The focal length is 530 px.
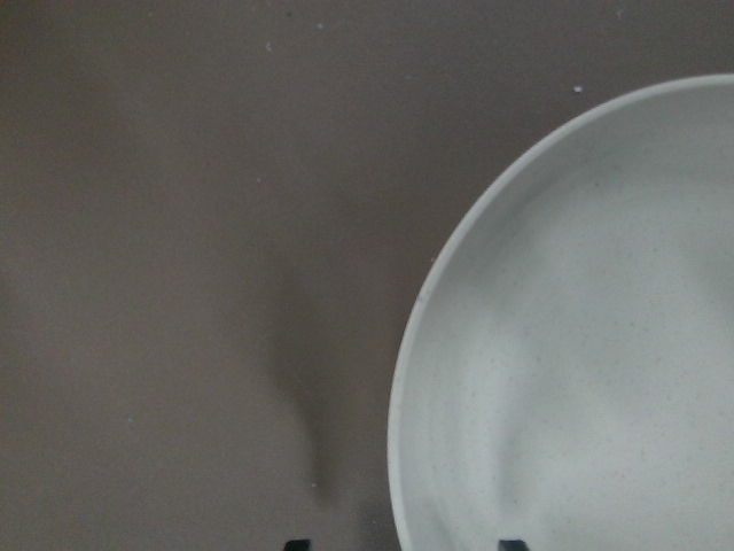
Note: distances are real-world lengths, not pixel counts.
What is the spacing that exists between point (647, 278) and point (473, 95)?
0.081 metres

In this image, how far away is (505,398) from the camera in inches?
6.51

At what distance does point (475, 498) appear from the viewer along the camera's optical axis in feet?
0.530

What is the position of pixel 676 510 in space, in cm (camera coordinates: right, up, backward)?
(9.8, -7.4, -16.9)

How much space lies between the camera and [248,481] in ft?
0.558

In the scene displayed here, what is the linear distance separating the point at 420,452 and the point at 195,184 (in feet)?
0.355

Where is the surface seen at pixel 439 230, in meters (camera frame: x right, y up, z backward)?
(0.023, 0.016, -0.173)

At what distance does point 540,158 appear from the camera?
150mm

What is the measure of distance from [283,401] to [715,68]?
18.0cm

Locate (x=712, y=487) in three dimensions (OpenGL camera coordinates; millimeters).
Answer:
(110, -67, -169)

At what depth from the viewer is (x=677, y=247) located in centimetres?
17.0

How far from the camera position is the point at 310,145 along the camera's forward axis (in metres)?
0.171

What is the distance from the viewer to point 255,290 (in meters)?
0.171

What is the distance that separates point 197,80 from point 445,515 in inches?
6.07

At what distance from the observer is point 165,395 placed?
16.9cm

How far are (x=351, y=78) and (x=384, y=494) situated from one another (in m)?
0.134

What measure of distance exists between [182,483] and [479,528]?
9.4 centimetres

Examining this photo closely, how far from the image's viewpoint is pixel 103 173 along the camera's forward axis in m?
0.169
